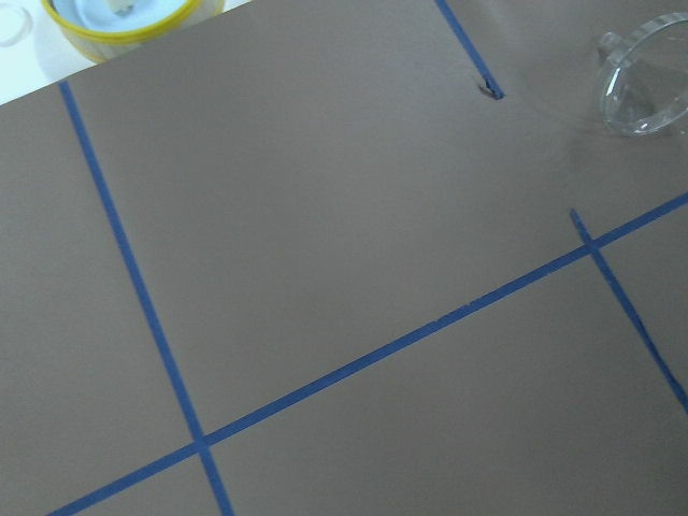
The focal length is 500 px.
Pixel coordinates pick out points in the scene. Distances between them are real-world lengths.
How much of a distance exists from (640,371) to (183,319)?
416 mm

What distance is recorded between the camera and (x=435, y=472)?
0.427 m

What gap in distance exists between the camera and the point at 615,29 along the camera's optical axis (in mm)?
532

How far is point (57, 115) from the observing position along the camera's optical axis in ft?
1.598

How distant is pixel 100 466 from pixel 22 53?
473 mm

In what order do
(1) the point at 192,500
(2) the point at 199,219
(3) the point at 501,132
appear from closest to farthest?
(1) the point at 192,500 → (2) the point at 199,219 → (3) the point at 501,132

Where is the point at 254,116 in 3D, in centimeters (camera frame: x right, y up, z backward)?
(-8.9, 14.2, -49.4)

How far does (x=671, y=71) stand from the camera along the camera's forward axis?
523mm

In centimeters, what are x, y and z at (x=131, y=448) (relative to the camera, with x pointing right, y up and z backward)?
(-18.0, -16.0, -42.3)

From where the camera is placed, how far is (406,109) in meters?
0.502

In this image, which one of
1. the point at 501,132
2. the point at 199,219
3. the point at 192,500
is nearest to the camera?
the point at 192,500

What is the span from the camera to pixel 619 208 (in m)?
0.486

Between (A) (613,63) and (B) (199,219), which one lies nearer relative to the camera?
(B) (199,219)

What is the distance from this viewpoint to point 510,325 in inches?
17.98

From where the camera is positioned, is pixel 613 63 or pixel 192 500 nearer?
pixel 192 500

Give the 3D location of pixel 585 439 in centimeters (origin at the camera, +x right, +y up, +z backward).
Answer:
(21.2, -15.7, -43.7)

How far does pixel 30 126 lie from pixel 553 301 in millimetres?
527

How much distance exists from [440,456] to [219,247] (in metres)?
0.270

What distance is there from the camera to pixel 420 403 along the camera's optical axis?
1.440 ft

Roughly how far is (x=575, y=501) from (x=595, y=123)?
0.360 m

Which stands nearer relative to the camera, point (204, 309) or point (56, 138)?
point (204, 309)

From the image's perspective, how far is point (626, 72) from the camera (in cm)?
52.2

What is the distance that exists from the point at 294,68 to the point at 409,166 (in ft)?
0.509
